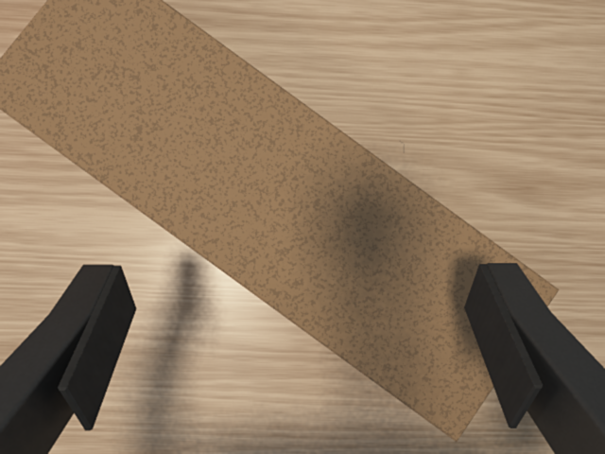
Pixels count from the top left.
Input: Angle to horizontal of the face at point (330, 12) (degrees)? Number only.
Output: 0
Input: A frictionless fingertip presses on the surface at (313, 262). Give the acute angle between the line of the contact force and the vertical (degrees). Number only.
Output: 0
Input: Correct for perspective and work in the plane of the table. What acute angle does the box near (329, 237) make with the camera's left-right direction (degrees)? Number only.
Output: 36
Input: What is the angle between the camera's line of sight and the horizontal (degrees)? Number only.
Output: 86
